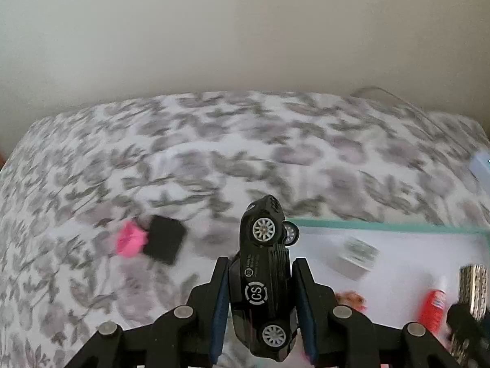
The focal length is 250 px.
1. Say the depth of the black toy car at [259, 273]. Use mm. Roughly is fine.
97
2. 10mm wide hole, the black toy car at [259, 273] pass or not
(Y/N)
N.
